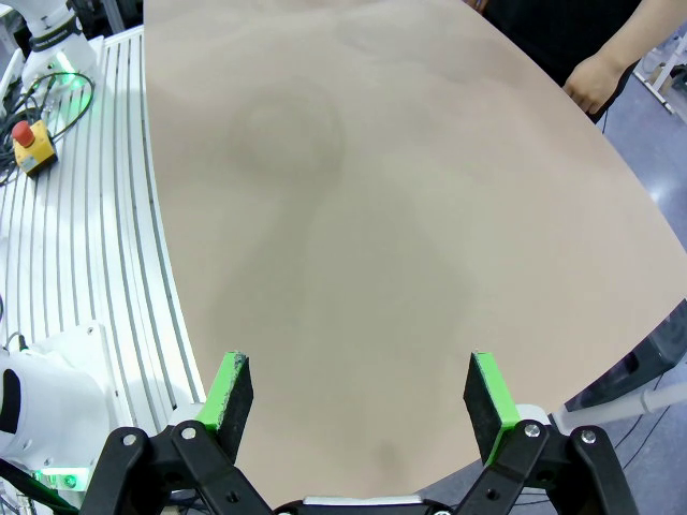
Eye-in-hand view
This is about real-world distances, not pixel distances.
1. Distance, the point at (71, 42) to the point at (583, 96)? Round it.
about 106 cm
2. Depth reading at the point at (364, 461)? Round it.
about 28 cm
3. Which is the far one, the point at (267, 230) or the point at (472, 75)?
the point at (472, 75)
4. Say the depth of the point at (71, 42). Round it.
about 61 cm
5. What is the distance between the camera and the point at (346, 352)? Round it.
about 32 cm
